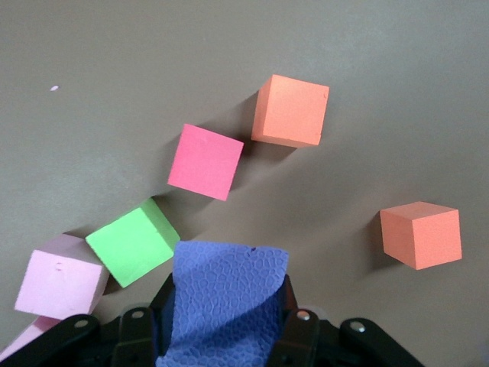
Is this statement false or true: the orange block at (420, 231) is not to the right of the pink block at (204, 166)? False.
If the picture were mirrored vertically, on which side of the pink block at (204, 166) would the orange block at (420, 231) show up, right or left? Right.
